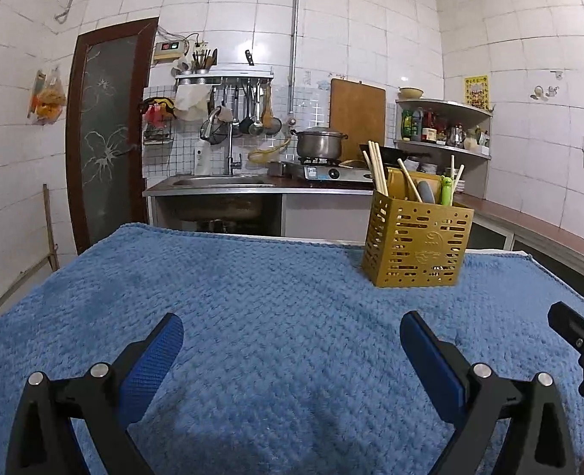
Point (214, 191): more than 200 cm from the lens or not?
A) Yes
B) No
B)
